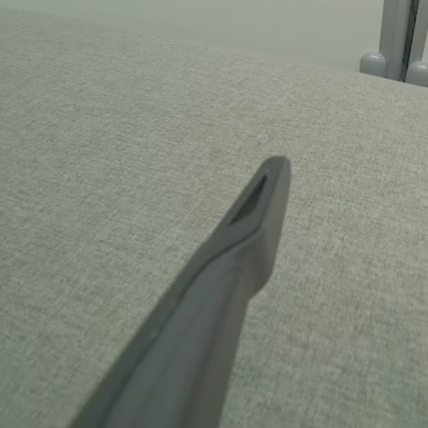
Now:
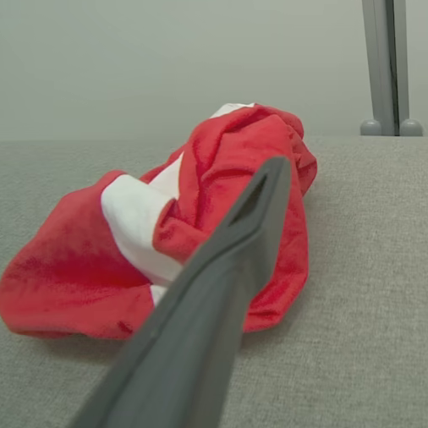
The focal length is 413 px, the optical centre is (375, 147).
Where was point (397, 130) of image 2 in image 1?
[403, 72]
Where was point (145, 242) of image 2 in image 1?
out of view
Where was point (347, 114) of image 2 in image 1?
[348, 41]
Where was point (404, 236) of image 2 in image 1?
[386, 256]
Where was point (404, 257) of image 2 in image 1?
[378, 298]
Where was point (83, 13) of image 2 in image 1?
out of view
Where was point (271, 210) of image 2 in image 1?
on the gripper
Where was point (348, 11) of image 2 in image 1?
out of view
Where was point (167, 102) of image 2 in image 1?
out of view
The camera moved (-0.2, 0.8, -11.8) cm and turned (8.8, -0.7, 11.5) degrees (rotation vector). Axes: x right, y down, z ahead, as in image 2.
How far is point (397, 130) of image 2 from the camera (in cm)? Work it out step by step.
Match in image 1: (403, 72)
Lens distortion: small
Without the rotation = (403, 72) rotated by (-8.8, 0.7, -11.5) degrees = (399, 131)
Shift in x = 399 - 397 = 2 px, too small to triangulate
Estimated depth ≈ 73.9 cm
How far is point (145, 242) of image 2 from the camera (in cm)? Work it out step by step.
Match in image 1: out of view, so can't triangulate
Estimated depth ≈ 18.2 cm
